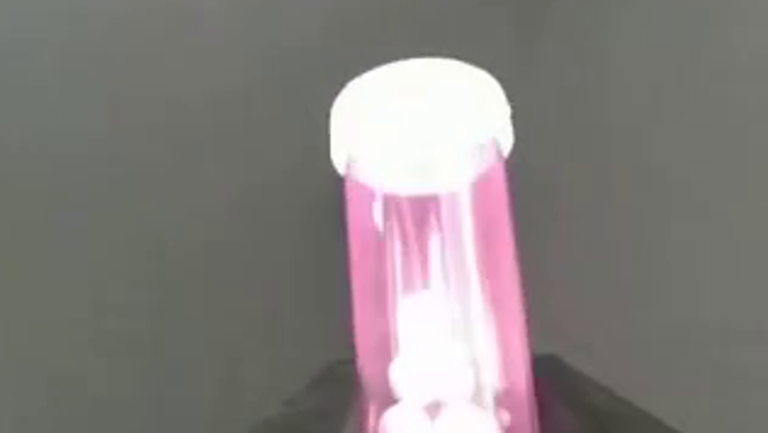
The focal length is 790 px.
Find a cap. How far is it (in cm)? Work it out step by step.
Pixel: (421, 120)
Edge pixels: (329, 131), (511, 121)
Apparent size = sqrt((511 - 329)**2 + (131 - 121)**2) = 182 px
Actual size ~ 2.6 cm
Depth = focal length * actual size / apparent size = 790 * 2.6 / 182 = 11.3 cm
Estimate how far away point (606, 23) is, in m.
0.134
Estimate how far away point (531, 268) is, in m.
0.116
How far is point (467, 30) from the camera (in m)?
0.136
